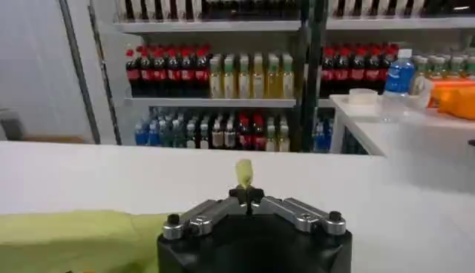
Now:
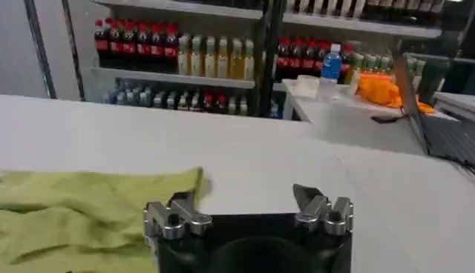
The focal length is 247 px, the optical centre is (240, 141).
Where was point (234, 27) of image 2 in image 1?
[270, 41]
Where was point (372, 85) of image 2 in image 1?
[454, 96]
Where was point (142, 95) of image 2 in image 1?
[174, 122]
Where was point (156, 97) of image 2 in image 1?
[190, 123]
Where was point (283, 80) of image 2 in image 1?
[331, 96]
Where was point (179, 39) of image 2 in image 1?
[211, 61]
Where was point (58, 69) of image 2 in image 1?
[97, 100]
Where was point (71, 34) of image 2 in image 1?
[103, 68]
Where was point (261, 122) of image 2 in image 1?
[318, 160]
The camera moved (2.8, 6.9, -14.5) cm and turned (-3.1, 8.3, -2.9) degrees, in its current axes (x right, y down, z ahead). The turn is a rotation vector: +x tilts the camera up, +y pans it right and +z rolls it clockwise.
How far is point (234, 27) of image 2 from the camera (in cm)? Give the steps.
Match in image 1: (270, 41)
Lens distortion: small
Without the rotation = (270, 41) rotated by (3.1, -8.3, 2.9) degrees = (240, 27)
Parallax in x = 240 - 234 = 6 px, too small to triangulate
Depth ~ 157.1 cm
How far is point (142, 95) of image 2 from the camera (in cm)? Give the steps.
Match in image 1: (174, 122)
Lens distortion: small
Without the rotation = (174, 122) rotated by (3.1, -8.3, 2.9) degrees = (135, 103)
Parallax in y = 103 - 95 = 8 px, too small to triangulate
Depth ~ 140.5 cm
